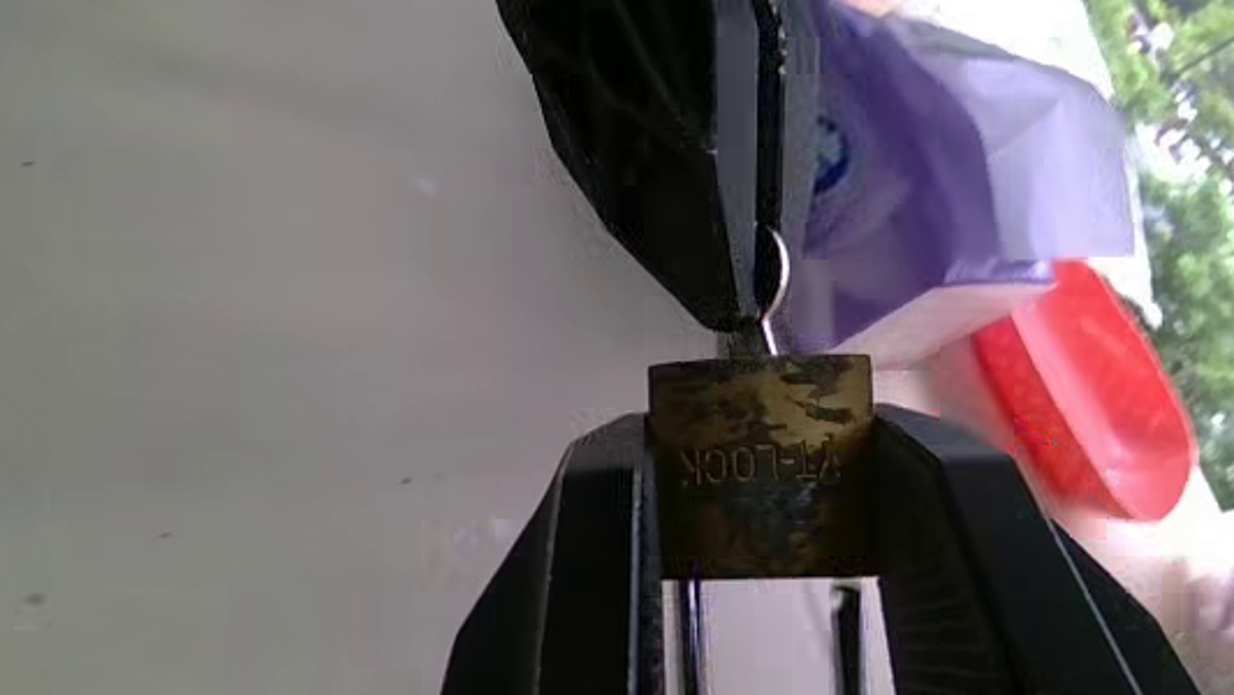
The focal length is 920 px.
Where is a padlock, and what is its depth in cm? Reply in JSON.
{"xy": [760, 441], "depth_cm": 9.2}
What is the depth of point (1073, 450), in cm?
35.5
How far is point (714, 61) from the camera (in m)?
0.090
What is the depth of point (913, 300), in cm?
27.1
